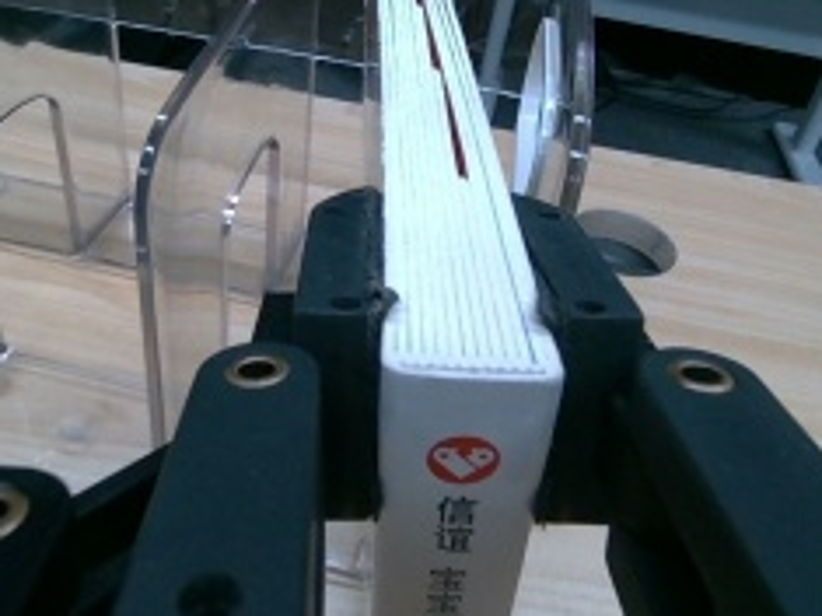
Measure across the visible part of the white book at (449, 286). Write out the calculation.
Real size ≈ 1.6 cm
Endpoints: (384, 287), (535, 286)
Size in pixels = √((535 − 384)² + (287 − 286)²) = 151 px
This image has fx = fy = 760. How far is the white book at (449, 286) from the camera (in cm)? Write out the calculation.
Distance from the camera = focal length × real size / size in pixels = 760 × 1.6 / 151 = 8.1 cm
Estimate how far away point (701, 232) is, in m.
0.36
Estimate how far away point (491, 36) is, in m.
0.24
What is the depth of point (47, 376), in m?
0.26
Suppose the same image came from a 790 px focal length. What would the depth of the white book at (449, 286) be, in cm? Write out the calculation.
Distance from the camera = focal length × real size / size in pixels = 790 × 1.6 / 151 = 8.4 cm
